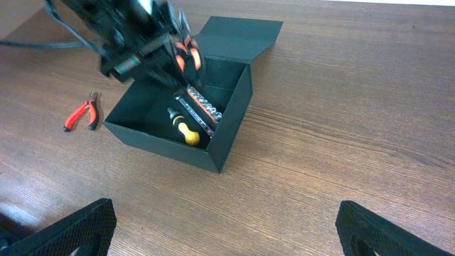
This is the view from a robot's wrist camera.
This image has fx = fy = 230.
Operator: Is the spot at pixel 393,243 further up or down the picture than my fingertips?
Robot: Down
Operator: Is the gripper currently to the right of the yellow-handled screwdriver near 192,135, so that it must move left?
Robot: Yes
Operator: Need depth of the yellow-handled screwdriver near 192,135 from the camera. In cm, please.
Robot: 39.7
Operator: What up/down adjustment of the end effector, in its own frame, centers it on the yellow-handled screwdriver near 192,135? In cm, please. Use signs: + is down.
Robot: 10.7
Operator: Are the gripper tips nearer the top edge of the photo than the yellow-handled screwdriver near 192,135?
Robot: No
